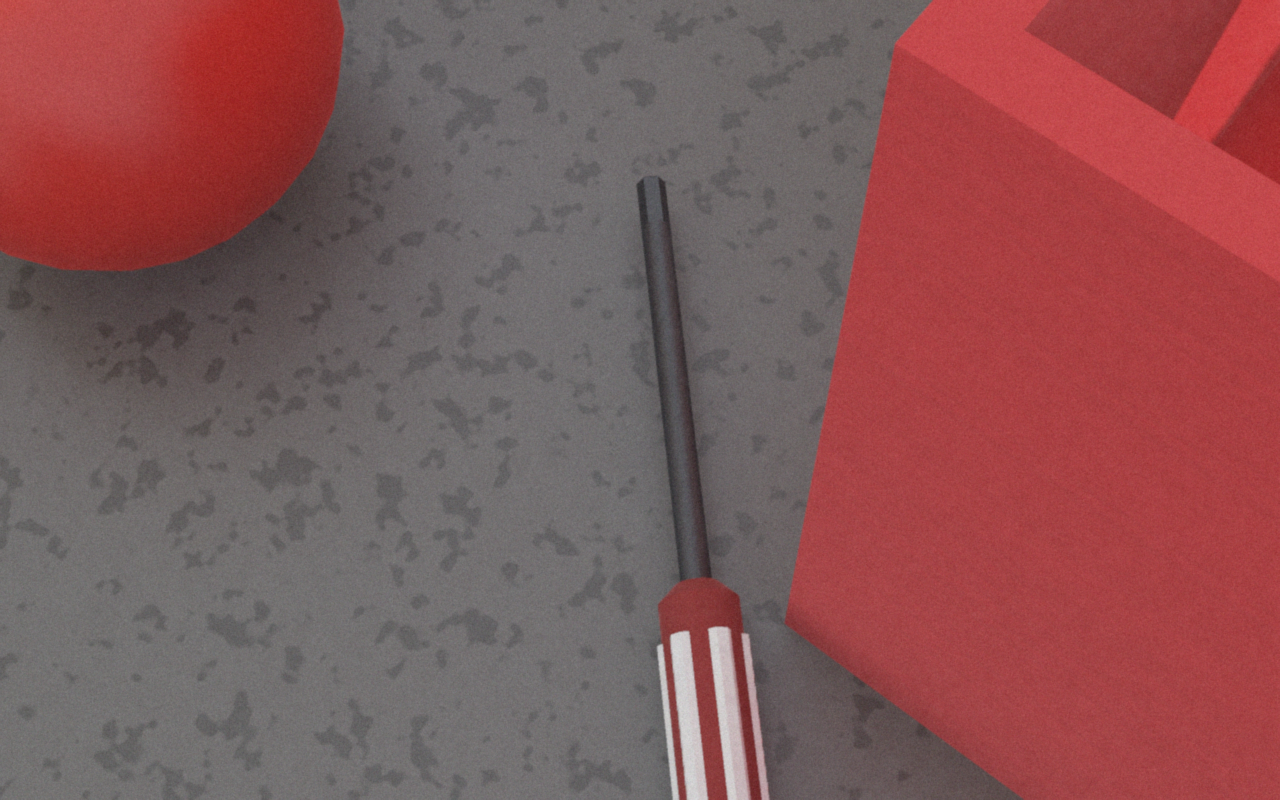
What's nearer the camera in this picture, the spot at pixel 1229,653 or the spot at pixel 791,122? the spot at pixel 1229,653
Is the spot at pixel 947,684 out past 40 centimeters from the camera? no
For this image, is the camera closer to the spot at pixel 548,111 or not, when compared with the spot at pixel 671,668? no
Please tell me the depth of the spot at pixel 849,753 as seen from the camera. approximately 31.8 centimeters
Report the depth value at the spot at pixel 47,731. approximately 32.1 centimeters
